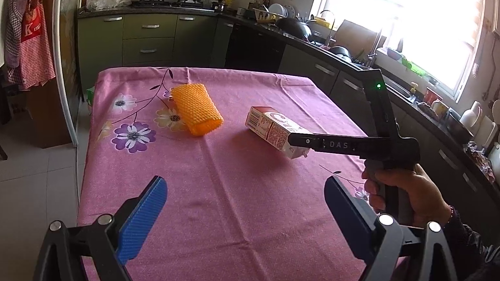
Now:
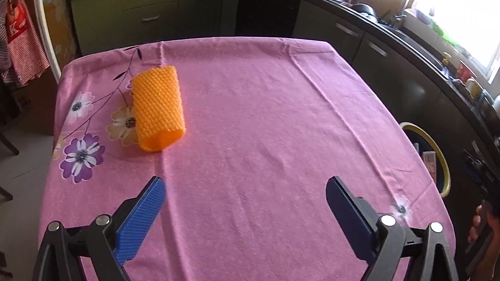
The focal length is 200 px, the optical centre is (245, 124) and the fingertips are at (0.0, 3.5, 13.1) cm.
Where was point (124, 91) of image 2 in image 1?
[162, 98]
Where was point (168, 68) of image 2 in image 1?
[200, 85]
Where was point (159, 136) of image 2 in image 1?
[207, 122]
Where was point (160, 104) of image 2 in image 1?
[202, 105]
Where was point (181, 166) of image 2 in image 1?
[220, 145]
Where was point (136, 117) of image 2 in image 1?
[180, 114]
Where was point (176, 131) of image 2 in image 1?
[219, 120]
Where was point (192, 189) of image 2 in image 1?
[229, 158]
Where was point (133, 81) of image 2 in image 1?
[173, 91]
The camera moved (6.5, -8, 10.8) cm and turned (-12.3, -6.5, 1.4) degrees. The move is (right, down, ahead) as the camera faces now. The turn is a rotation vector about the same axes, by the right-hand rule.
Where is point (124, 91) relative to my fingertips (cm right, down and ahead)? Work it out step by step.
In image 1: (162, 98)
Lens distortion: too large to triangulate
Depth ≈ 27.5 cm
Right of the camera ≈ -19.4 cm
Down from the camera ≈ -5.3 cm
Offset = (right, down, depth) - fingertips = (-19.4, -5.3, 27.5) - (0.0, 3.5, 13.1) = (-19.4, -8.8, 14.4) cm
Between the fingers? no
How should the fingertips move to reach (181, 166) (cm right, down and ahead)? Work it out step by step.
In image 1: (220, 145)
Lens distortion: small
Corrected for the turn = (220, 145) rotated by (12.3, 6.5, -1.4) degrees = (243, 102)
Parallax in y = 102 - 166 = -64 px
Pixels from centre = 102 - 124 = -22 px
Depth = (focal length × move down - pixels from centre × move ahead) / parallax = (200 × (-8) - (-22) × 10.8) / (-64) = (-1600 - (-237.6)) / (-64) = -1362.4 / (-64) = 21.3 cm
Right of the camera ≈ -7.1 cm
Down from the camera ≈ 4.7 cm
Offset = (right, down, depth) - fingertips = (-7.1, 4.7, 21.3) - (0.0, 3.5, 13.1) = (-7.1, 1.2, 8.2) cm
Between the fingers? no
